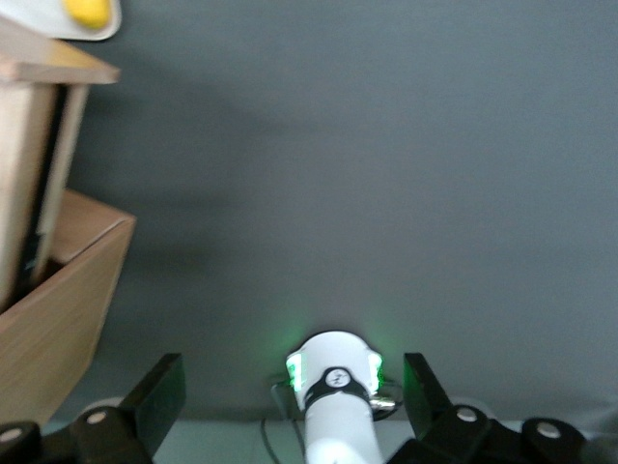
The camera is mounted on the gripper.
<question>Is the spot at pixel 573,93 farther from the camera than the spot at pixel 0,137?</question>
<answer>Yes</answer>
<question>Which of these is closer to the viewer: the spot at pixel 394,139 or the spot at pixel 297,370?</question>
<answer>The spot at pixel 394,139</answer>
<question>Depth to the spot at pixel 180,406, please.</question>
<answer>About 0.135 metres</answer>
<question>What's the distance to the spot at pixel 151,256 from the camera position?</question>
<answer>About 0.663 metres</answer>
<question>Can you tell how far the spot at pixel 234,324 is from the camera?</question>
<answer>About 0.731 metres</answer>
